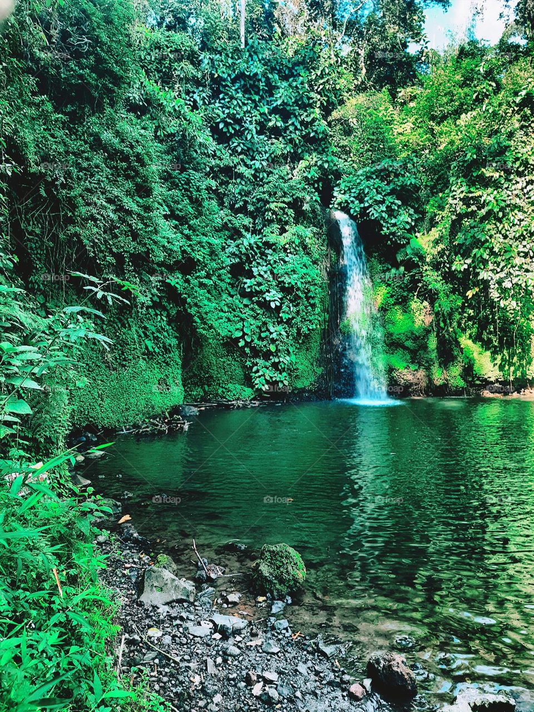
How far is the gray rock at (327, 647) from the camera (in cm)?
287.1
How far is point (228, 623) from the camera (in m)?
3.09
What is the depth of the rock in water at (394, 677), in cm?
251.8
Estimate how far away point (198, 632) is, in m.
3.00
